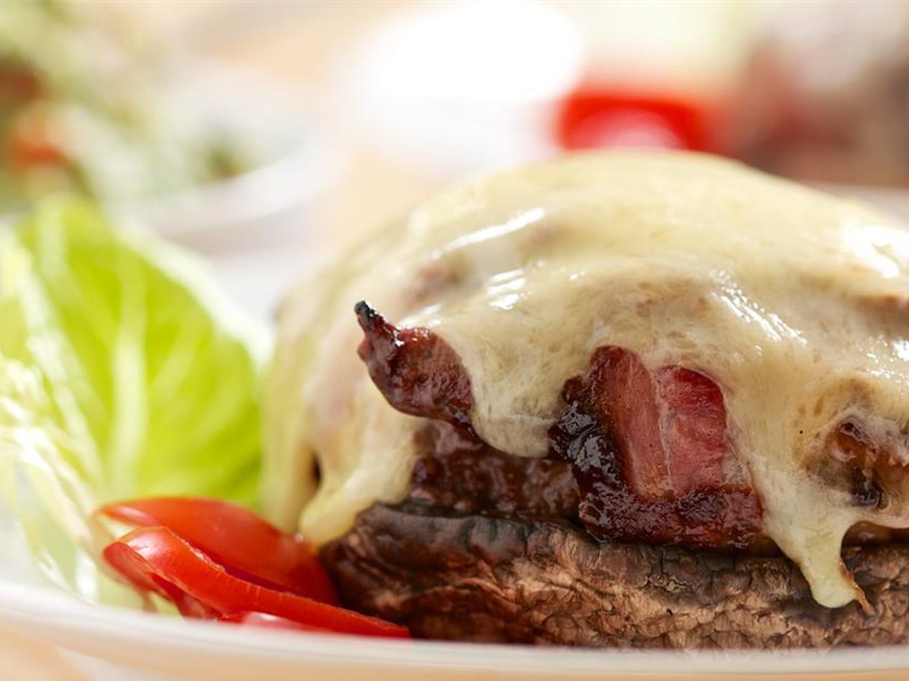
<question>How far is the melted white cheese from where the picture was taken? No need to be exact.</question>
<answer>32 centimeters</answer>
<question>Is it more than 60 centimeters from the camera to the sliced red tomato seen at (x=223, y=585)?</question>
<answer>No</answer>
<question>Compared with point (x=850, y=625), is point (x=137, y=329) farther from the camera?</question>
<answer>Yes</answer>
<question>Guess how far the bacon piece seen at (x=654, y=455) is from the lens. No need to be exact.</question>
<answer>31 centimeters</answer>
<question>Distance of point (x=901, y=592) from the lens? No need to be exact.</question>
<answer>32 centimeters</answer>
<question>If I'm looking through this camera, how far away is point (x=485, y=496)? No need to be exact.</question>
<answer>32 centimeters</answer>
